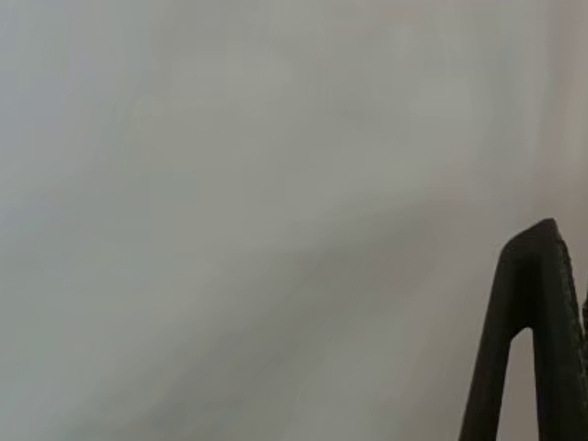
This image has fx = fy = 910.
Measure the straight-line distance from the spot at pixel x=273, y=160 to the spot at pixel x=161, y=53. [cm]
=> 3.4 centimeters
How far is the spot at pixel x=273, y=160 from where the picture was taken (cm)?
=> 21.7 centimeters
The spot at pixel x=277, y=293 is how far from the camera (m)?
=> 0.222 meters
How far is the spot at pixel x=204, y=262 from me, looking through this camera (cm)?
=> 22.1 centimeters
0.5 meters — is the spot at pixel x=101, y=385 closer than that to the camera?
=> Yes
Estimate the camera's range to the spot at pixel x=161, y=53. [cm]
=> 22.1 centimeters
